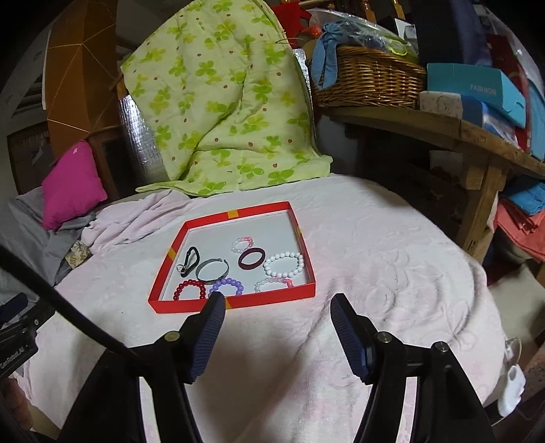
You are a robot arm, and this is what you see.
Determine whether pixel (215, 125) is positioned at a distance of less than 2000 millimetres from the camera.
Yes
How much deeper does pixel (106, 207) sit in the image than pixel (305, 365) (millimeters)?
472 millimetres
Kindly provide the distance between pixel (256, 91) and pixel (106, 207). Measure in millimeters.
839 millimetres
